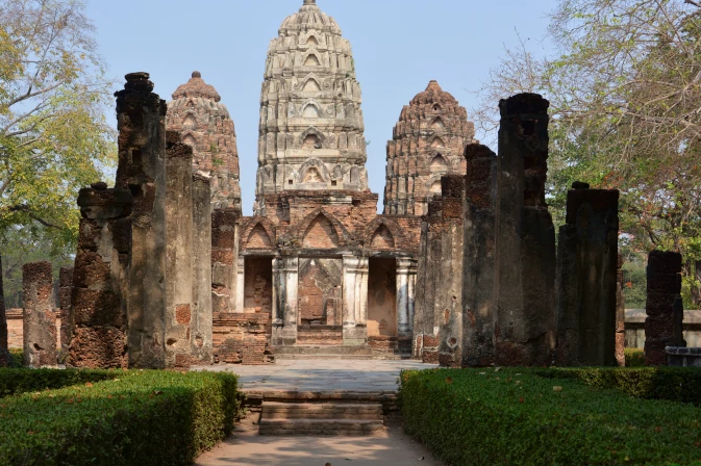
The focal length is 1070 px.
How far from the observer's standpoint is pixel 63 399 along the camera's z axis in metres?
7.23

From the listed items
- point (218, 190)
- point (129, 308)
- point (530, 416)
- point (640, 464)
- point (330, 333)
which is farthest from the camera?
point (218, 190)

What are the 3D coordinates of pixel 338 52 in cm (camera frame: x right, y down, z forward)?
(-62, -894, 5280)

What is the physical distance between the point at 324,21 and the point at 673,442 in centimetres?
4991

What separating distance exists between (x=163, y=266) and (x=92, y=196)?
70.3 inches

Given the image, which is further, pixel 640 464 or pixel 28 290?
pixel 28 290

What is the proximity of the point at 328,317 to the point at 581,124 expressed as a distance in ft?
61.9

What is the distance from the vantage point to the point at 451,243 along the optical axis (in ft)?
66.5

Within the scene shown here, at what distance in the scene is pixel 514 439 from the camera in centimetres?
692

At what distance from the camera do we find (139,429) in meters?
7.21

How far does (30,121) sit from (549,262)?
836 inches

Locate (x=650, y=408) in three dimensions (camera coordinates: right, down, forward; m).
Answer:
(2.00, 1.17, 7.15)

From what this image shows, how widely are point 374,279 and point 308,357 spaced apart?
7798 millimetres

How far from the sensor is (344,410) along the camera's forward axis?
41.9 feet

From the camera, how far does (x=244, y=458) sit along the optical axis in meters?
9.99

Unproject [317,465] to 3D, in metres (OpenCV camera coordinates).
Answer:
(-0.30, 2.10, 9.58)

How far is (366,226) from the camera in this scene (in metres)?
33.4

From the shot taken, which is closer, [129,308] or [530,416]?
[530,416]

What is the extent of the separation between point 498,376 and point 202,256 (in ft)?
27.8

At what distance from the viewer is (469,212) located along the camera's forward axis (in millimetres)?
15039

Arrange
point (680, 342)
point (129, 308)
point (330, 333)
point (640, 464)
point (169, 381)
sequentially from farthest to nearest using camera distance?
point (330, 333) → point (680, 342) → point (129, 308) → point (169, 381) → point (640, 464)

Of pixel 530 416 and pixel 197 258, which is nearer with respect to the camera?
pixel 530 416

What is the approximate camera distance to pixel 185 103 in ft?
178
